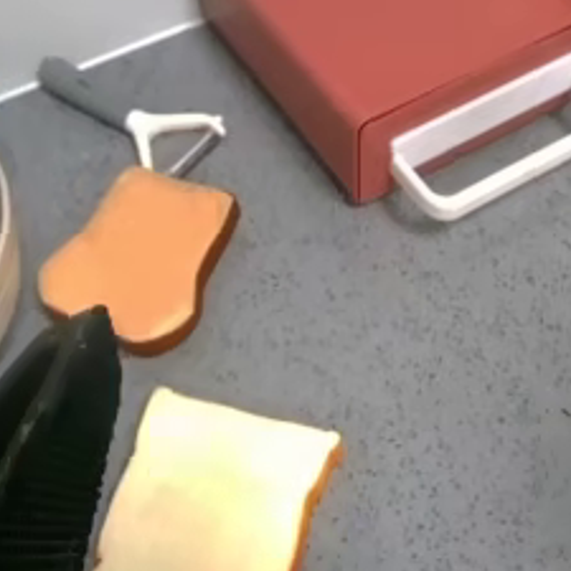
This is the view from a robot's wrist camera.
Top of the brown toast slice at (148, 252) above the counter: 2.7cm
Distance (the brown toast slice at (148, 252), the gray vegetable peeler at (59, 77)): 17.9cm
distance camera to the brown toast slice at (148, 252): 49.0cm
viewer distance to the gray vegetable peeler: 57.3cm
